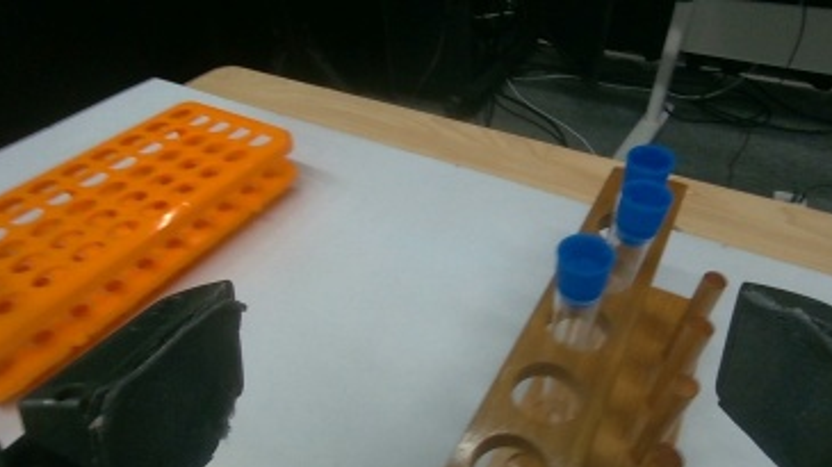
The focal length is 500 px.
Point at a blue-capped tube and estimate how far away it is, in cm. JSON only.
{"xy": [584, 254], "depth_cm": 14.6}
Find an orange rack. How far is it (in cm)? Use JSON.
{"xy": [64, 251], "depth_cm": 28.0}
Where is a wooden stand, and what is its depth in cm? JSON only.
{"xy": [564, 463], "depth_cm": 14.2}
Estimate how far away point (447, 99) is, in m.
1.638
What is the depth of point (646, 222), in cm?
16.2
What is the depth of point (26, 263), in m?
0.280
